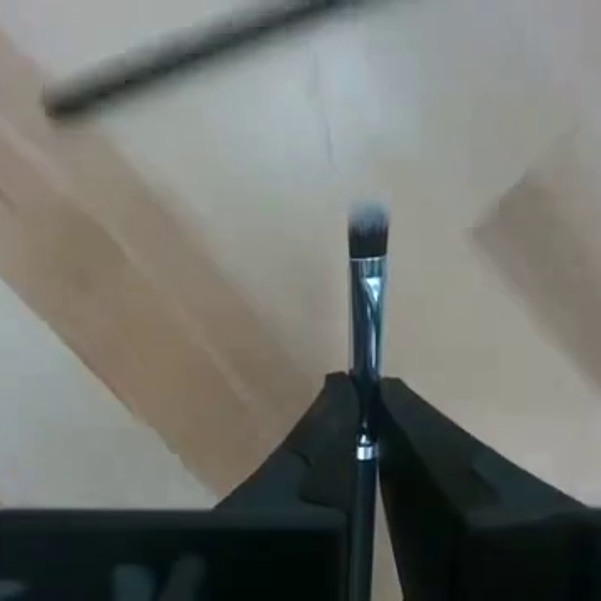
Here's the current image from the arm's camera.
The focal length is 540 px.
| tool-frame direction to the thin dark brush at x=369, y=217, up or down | up |
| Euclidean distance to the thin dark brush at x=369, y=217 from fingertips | 5 cm |
